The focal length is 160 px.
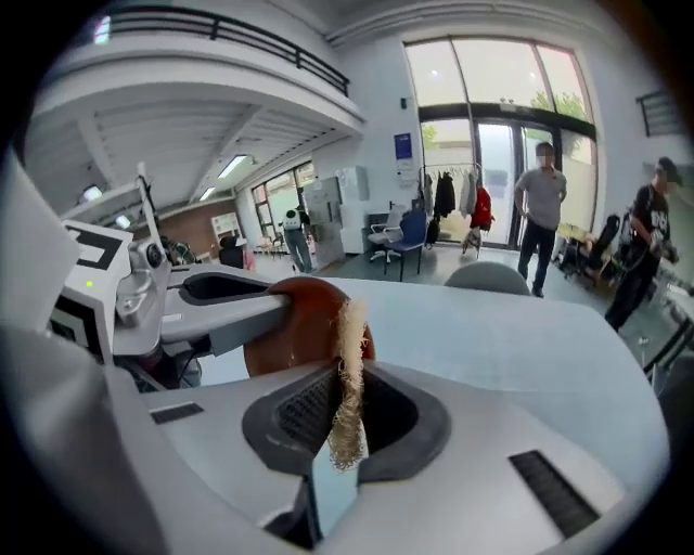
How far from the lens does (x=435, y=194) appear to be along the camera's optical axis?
2.496 m

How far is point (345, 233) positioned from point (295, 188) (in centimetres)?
221.9

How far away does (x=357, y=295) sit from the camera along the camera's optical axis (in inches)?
19.76

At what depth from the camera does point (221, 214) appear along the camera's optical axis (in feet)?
14.398

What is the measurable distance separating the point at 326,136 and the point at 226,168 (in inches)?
84.02

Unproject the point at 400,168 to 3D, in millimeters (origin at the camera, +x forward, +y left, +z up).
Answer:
(2589, -913, 2015)

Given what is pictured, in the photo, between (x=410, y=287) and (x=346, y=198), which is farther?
(x=346, y=198)

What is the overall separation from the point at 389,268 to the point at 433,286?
1976 millimetres

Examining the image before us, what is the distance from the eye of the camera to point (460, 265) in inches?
88.13

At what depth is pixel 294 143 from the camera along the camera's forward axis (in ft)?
9.636

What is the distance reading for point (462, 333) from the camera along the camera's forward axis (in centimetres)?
30.1

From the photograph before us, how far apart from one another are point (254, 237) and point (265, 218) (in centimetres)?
84.5

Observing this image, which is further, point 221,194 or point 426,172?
point 221,194

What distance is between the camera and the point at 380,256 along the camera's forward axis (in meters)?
2.900

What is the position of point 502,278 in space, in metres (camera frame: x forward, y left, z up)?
(0.402, -0.475, 0.002)

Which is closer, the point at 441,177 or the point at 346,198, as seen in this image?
the point at 441,177

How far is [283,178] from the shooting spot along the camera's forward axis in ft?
13.226
